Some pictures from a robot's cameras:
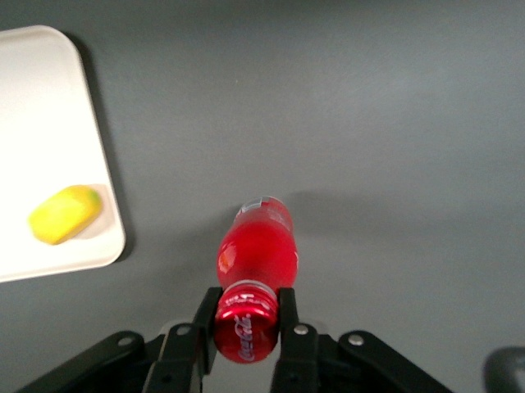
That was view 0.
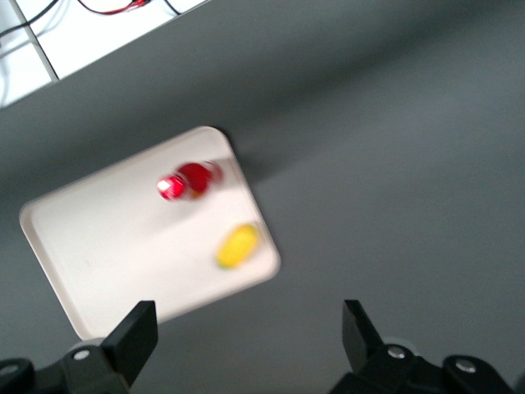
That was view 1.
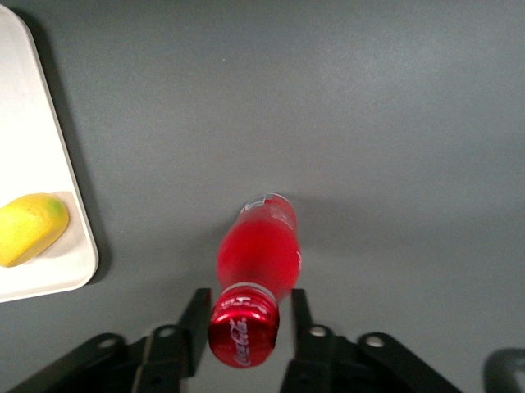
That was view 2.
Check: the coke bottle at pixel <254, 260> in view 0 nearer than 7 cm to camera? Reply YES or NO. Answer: NO
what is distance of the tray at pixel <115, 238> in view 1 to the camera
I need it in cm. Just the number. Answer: 52.2
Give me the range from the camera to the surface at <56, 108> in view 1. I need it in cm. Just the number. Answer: 49.8
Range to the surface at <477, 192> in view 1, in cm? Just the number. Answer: 50.6
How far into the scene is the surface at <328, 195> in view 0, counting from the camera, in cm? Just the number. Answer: 36.2
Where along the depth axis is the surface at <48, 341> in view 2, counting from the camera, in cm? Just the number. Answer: 31.9
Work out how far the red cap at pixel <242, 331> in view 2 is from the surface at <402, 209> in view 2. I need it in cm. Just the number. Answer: 21.9
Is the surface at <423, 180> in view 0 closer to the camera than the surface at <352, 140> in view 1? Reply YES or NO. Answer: YES
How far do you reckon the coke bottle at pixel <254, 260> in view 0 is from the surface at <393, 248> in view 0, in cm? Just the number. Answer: 26.3
